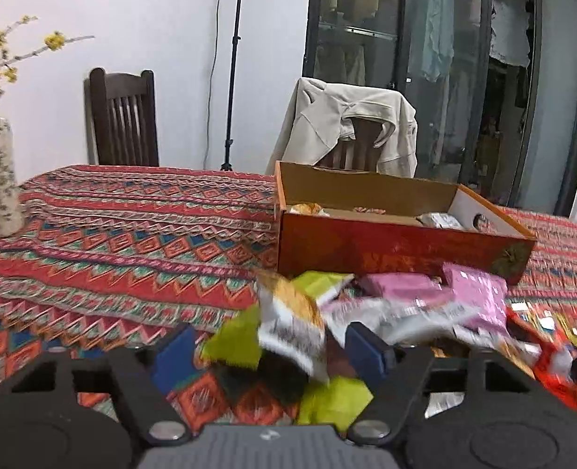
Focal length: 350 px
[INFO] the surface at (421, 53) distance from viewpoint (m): 2.16
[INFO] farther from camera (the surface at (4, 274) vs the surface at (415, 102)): surface at (415, 102)
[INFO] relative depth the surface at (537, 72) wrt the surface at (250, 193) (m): 1.20
